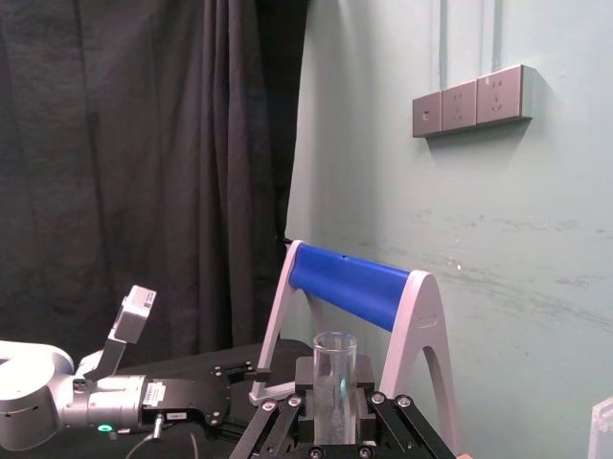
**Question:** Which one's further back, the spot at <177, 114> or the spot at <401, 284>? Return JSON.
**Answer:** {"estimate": "spot at <177, 114>"}

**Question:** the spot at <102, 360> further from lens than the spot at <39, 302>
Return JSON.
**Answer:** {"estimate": false}

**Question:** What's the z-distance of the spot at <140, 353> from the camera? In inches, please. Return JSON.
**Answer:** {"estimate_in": 47.7}

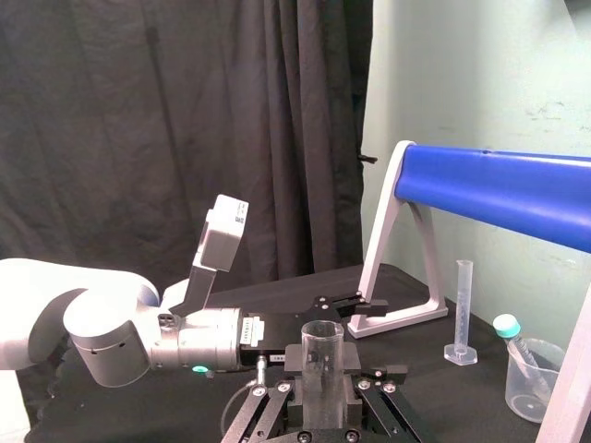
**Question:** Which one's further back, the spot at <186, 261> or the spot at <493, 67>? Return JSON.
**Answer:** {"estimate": "spot at <186, 261>"}

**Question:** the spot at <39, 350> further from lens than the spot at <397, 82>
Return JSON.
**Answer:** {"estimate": false}

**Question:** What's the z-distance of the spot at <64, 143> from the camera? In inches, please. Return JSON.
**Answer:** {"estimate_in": 40.7}

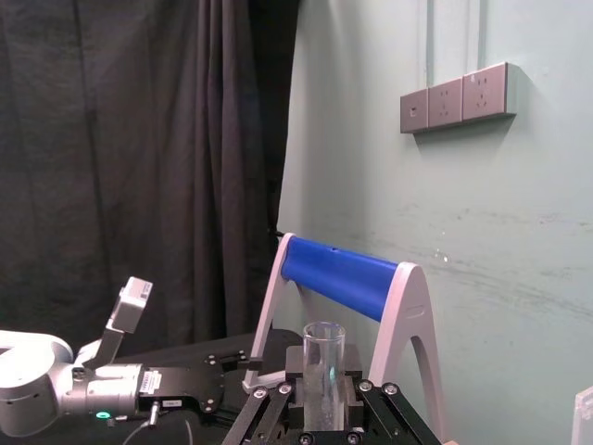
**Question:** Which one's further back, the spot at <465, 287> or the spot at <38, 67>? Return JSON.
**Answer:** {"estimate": "spot at <38, 67>"}

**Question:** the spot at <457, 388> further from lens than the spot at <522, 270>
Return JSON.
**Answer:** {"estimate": true}

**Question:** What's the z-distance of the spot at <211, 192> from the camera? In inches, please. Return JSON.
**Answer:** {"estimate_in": 43.2}

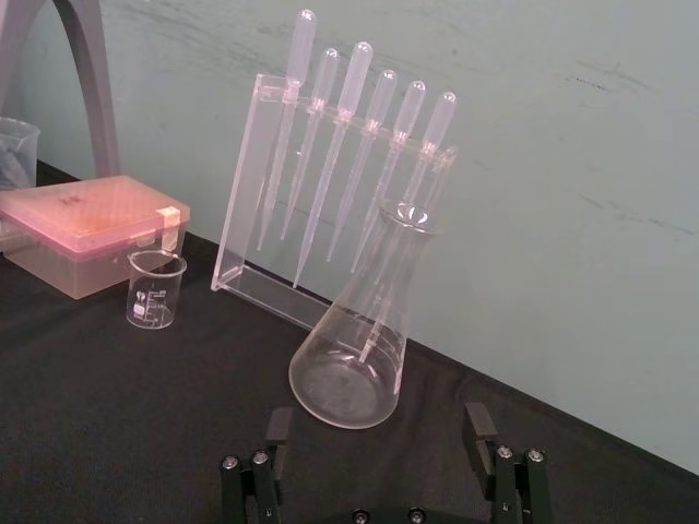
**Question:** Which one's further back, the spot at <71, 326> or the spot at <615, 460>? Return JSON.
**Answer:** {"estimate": "spot at <615, 460>"}

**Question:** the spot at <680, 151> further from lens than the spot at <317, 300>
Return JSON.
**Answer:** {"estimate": true}

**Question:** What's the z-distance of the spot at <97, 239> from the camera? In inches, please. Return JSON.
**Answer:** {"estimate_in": 12.4}

